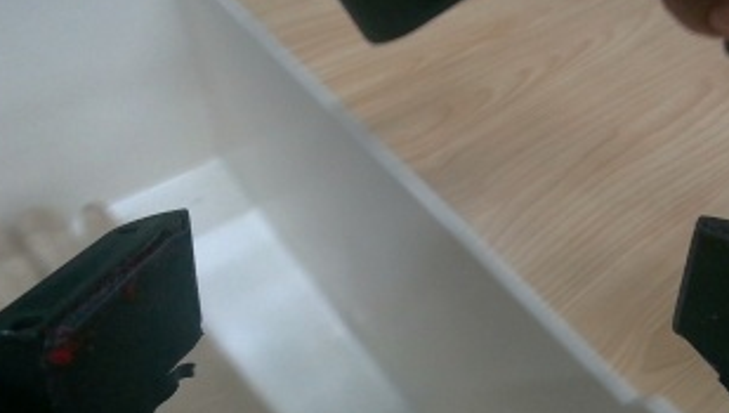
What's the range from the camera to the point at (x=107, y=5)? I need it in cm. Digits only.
24.8
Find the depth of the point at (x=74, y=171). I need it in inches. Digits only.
11.5
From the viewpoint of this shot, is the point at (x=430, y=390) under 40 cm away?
Yes
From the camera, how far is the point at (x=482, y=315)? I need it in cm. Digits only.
15.8
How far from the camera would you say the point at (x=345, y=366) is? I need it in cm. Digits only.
26.2
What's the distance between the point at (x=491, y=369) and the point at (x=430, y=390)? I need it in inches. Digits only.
2.5
